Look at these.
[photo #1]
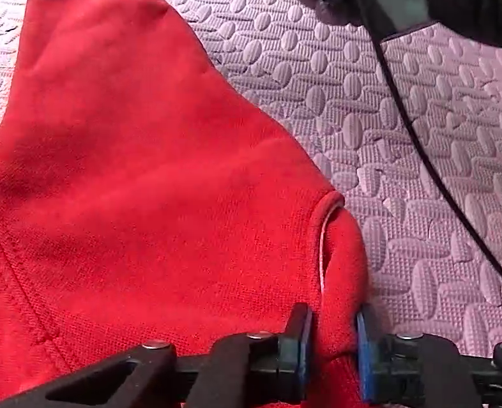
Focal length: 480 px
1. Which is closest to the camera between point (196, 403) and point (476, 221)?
point (196, 403)
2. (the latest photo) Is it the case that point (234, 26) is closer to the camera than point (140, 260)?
no
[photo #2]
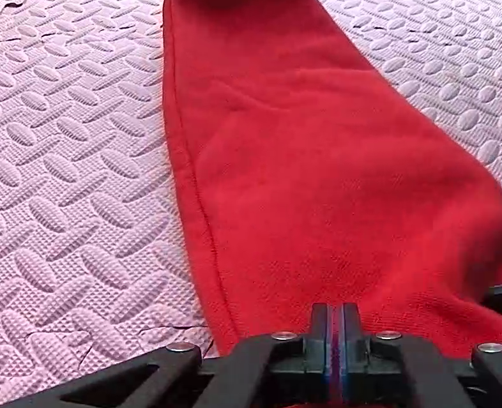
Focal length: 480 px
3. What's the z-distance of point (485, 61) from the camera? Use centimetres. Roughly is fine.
39
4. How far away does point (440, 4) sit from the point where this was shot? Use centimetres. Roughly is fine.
48
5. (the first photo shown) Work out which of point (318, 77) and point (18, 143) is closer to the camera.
point (18, 143)
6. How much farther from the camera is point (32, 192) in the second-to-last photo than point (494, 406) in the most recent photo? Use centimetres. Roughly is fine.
14
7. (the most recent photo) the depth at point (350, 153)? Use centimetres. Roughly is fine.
24
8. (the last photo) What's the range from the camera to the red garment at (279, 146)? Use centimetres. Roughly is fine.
25
